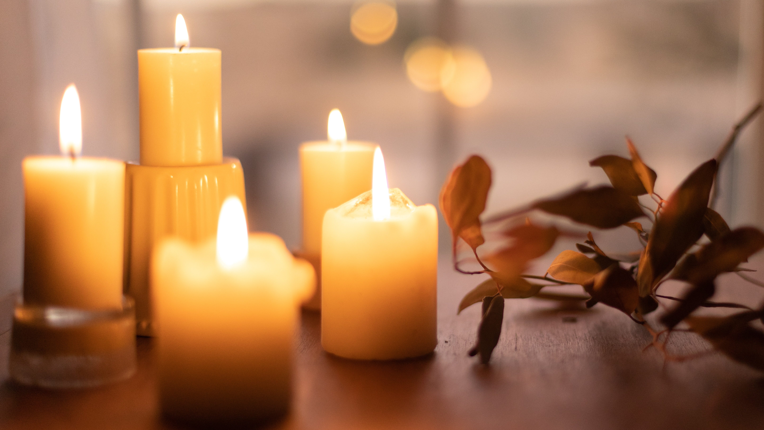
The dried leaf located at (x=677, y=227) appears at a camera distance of 63.0 centimeters.
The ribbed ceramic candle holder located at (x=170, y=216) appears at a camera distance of 70.6 centimeters.
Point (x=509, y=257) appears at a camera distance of 65.0 centimeters.
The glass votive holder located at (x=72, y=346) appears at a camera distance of 61.7 centimeters.
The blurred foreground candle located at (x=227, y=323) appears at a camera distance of 55.7 centimeters.
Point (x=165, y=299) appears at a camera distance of 56.6 centimeters.
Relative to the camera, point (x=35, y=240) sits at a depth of 62.5 centimeters.
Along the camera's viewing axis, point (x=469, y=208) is 66.6 centimeters out.
